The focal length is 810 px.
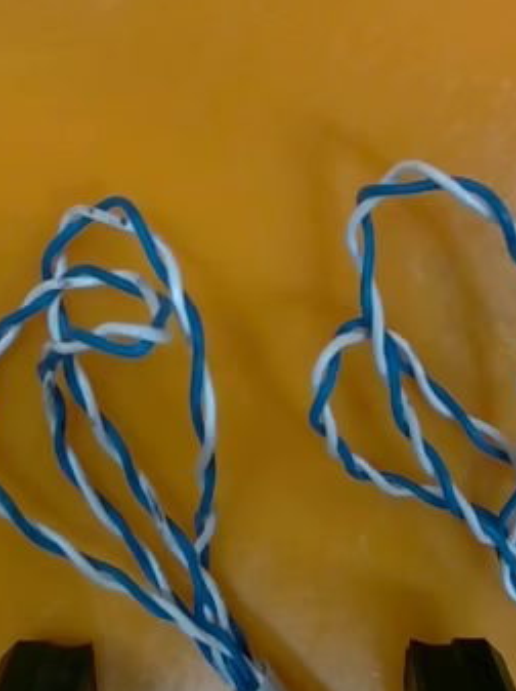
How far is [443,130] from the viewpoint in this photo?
0.088 m

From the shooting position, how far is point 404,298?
0.094 m

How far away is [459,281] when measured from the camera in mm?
93

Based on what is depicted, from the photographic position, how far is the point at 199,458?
0.098m

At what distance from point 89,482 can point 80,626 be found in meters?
0.020

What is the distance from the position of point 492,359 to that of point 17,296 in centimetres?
5.5

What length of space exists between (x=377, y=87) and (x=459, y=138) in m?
0.011

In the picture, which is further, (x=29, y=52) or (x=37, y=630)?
(x=37, y=630)

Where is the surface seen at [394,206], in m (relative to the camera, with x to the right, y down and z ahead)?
(0.015, -0.016, 0.090)

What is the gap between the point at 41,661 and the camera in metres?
0.100

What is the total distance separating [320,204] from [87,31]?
0.031 meters

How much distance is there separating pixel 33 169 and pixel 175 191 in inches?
0.61

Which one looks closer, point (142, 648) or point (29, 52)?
point (29, 52)

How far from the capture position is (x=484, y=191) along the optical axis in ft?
0.271

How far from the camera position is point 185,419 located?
0.315ft

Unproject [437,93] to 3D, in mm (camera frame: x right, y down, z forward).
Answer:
(20, -28, 86)

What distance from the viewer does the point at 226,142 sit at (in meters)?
0.086

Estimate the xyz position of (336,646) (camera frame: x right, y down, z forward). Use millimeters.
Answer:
(10, 39, 108)

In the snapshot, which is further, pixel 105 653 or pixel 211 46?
pixel 105 653

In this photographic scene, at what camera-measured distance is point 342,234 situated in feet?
0.297
